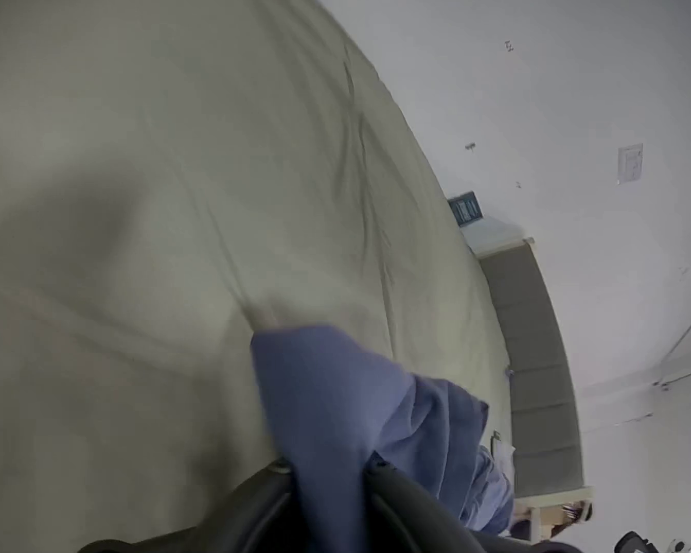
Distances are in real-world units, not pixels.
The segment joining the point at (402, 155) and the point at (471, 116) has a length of 688 millimeters.
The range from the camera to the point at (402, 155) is 516 millimeters.
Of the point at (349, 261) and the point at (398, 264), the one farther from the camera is the point at (398, 264).
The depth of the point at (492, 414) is 712 millimeters.
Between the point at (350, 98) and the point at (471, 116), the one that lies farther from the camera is the point at (471, 116).
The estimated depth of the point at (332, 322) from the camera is 169 millimeters.
